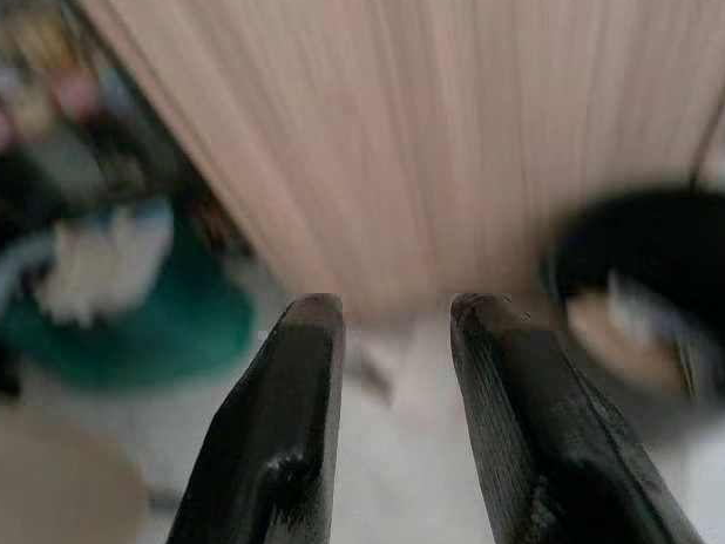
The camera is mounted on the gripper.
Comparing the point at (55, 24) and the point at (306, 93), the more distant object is the point at (55, 24).
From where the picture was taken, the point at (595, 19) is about 46.0 cm away.
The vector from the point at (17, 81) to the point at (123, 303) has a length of 44.5 cm.
